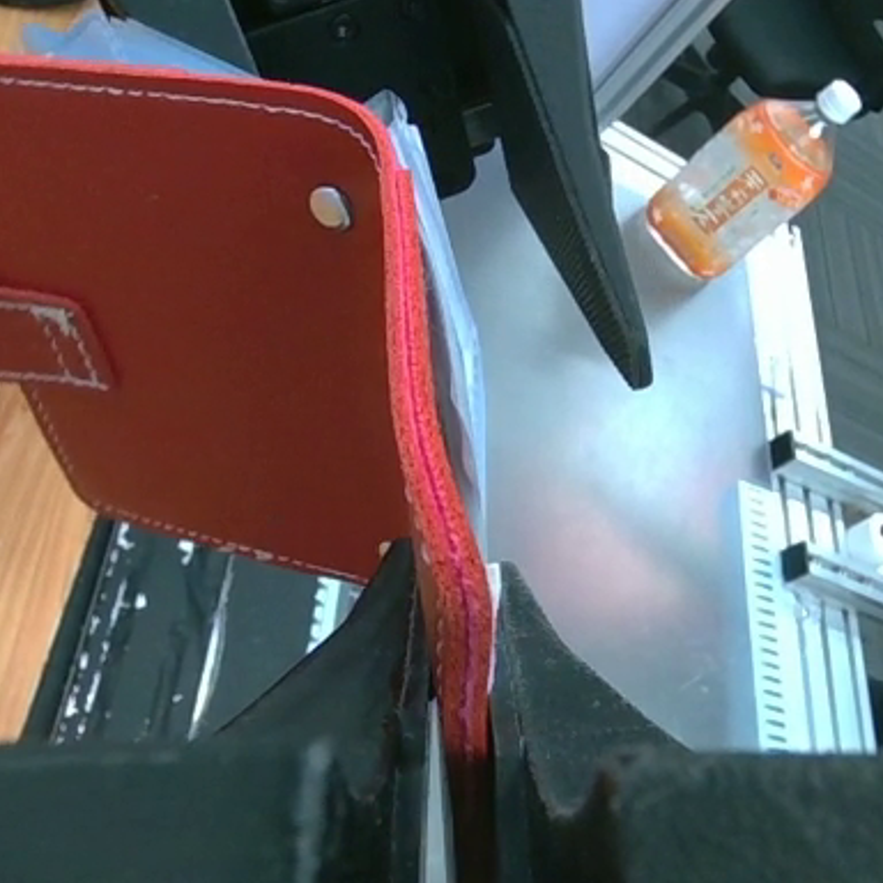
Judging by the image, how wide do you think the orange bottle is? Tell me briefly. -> Approximately 95 millimetres.
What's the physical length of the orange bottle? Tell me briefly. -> 199 millimetres end to end.
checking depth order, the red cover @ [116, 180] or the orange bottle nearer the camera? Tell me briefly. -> Should be the red cover.
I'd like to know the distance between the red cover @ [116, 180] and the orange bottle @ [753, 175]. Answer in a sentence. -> They're about 772 millimetres apart.
